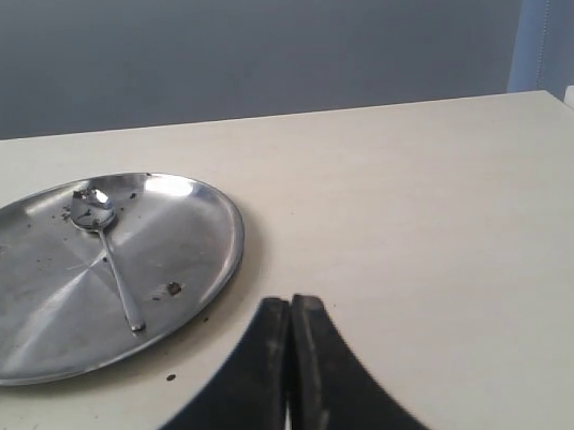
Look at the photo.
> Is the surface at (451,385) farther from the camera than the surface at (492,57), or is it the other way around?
Out of the surface at (451,385) and the surface at (492,57), the one further from the camera is the surface at (492,57).
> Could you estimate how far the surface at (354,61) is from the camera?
The surface at (354,61) has a depth from the camera of 94.6 cm.
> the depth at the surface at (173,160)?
The surface at (173,160) has a depth from the camera of 60.3 cm.
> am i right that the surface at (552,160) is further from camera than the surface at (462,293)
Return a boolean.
True
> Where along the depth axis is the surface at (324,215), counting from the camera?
The z-distance from the camera to the surface at (324,215) is 48.8 cm.
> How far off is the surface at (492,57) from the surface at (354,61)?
The 3D distance between the surface at (354,61) and the surface at (492,57) comes to 25.3 cm.
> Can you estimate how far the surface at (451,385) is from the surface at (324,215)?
Measured point to point, the surface at (324,215) and the surface at (451,385) are 20.3 cm apart.
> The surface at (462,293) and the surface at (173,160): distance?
The distance separating the surface at (462,293) and the surface at (173,160) is roughly 35.6 cm.
